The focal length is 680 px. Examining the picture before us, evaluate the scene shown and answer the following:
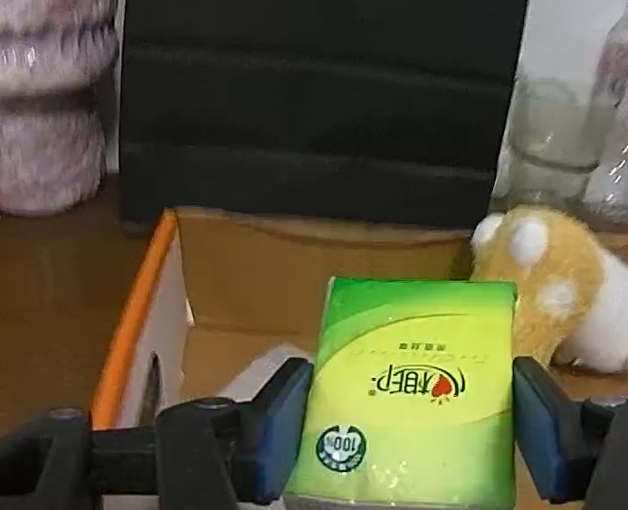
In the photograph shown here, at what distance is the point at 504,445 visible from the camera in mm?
128

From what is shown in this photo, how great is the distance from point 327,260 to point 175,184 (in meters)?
0.148

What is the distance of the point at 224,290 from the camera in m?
0.364

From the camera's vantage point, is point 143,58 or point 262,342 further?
point 143,58

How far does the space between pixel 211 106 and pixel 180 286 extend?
5.34 inches

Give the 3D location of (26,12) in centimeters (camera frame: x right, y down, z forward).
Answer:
(-19.0, -15.1, 38.9)

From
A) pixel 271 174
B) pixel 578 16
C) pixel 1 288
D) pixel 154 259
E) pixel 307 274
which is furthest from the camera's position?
pixel 578 16

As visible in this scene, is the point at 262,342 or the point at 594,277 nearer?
the point at 594,277

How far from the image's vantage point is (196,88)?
422 mm

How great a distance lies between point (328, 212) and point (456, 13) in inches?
6.22

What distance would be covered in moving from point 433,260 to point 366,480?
23.9 cm

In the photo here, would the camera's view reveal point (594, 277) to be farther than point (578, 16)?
No

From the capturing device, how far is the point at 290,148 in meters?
0.443

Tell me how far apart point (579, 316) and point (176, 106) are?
10.96 inches

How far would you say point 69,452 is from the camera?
3.47 inches

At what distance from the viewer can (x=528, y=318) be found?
0.297 meters

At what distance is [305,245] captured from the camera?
0.351 metres

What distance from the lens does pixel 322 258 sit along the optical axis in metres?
0.355

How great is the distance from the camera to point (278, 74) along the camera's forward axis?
0.419 meters

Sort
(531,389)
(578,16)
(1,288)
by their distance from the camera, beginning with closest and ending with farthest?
(531,389), (1,288), (578,16)

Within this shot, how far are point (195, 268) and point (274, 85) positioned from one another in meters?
0.137

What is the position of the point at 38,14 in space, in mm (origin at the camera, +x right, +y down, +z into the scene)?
(-183, -151, 393)

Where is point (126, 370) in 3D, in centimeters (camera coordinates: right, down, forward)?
(-6.9, 4.2, 23.9)
